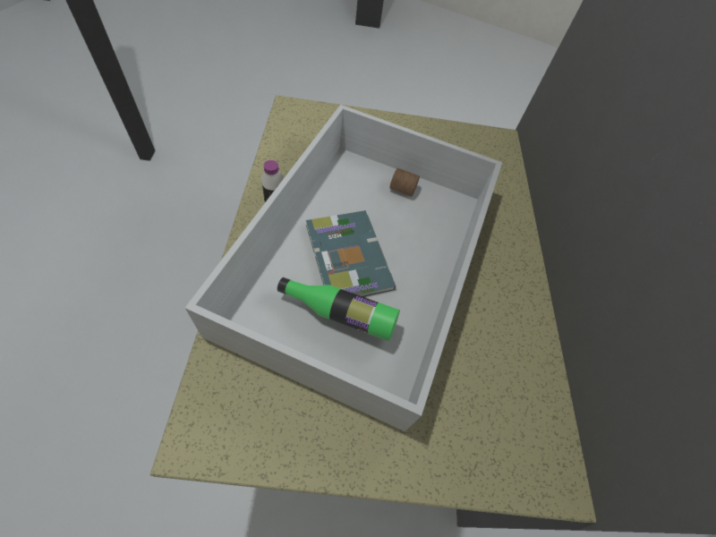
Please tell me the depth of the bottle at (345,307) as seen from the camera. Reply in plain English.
Approximately 0.709 m.
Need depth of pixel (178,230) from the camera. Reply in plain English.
Pixel (178,230) sits about 1.712 m away.
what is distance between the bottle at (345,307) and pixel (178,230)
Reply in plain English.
Best guess: 1.273 m.
